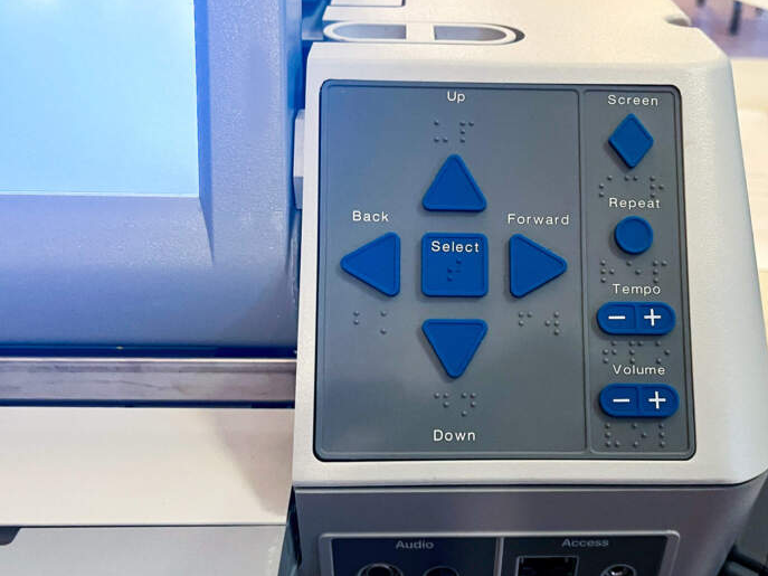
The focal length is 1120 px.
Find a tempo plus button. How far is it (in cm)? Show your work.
Pixel: (636, 319)
Edges: (598, 318), (674, 319)
Apparent span = sqrt((674 - 598)^2 + (319 - 318)^2) = 76 px
Physical span: about 1.8 cm
Depth = focal length * physical span / apparent span = 1120 * 1.8 / 76 = 26.5 cm
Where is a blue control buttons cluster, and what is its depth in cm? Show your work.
Pixel: (453, 266)
Edges: (377, 237), (524, 295)
Apparent span = sqrt((524 - 377)^2 + (295 - 237)^2) = 158 px
Physical span: about 3.8 cm
Depth = focal length * physical span / apparent span = 1120 * 3.8 / 158 = 26.9 cm
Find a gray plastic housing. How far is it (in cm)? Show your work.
Pixel: (530, 329)
Edges: (493, 456), (506, 87)
Apparent span = sqrt((506 - 493)^2 + (456 - 87)^2) = 369 px
Physical span: about 8.9 cm
Depth = focal length * physical span / apparent span = 1120 * 8.9 / 369 = 27.0 cm
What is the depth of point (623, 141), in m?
0.28
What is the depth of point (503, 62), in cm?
27.8
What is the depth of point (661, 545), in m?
0.28
